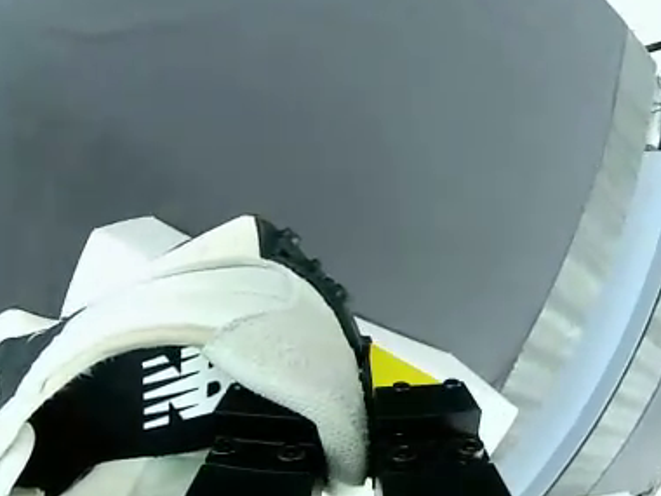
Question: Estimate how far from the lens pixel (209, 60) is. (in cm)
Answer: 32.2 centimetres.

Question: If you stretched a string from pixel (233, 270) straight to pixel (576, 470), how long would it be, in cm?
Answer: 89.6 centimetres.

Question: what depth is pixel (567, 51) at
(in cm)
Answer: 40.1 centimetres.

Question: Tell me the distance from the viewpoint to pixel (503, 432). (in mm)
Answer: 289 millimetres.

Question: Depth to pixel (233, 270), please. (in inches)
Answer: 4.2 inches.

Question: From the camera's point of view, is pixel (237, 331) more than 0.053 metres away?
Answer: Yes.

